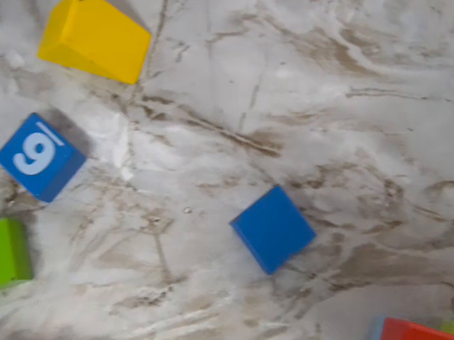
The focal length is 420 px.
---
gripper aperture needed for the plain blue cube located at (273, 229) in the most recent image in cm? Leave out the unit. 3.0
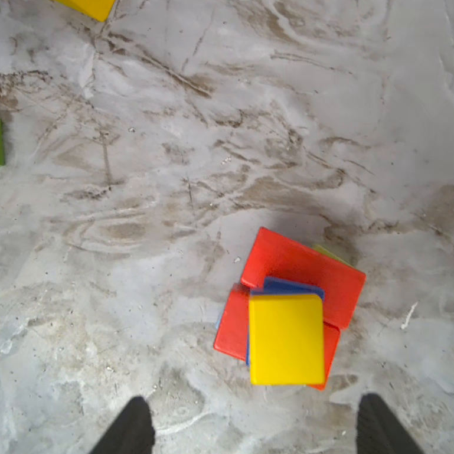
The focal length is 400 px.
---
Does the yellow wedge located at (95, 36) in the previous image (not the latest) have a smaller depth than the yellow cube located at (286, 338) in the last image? No
